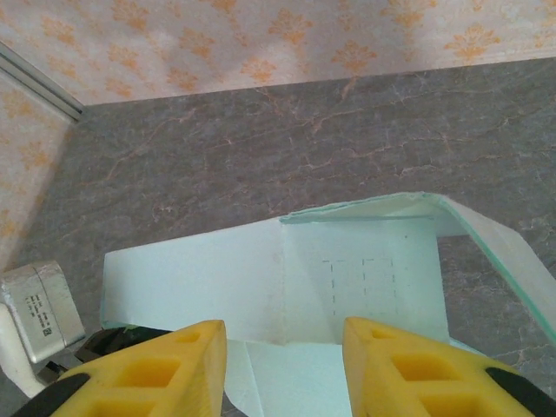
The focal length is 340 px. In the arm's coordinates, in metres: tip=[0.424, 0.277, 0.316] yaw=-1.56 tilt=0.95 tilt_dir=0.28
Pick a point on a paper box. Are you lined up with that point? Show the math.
Paper box: at (347, 270)
Where the gripper would land if lowered vertically: (290, 335)
Gap right in the image ~ 0.017 m
Gap up in the image ~ 0.018 m
Image right, in the arm's axes = (cos(yaw), sin(yaw)) = (cos(-1.56), sin(-1.56)) = (0.011, -1.000)
Image up, in the arm's axes = (-sin(yaw), cos(yaw)) = (1.000, 0.011)
Move = gap right * image right + gap up * image up = 0.017 * (0.011, -1.000) + 0.018 * (1.000, 0.011) = (0.018, -0.017) m
New position = tip + move = (0.424, 0.277) + (0.018, -0.017) = (0.442, 0.260) m
Distance to move = sqrt(0.018**2 + (-0.017)**2) = 0.025 m
Lined up (within 0.02 m)? 0.025 >= 0.02, so no
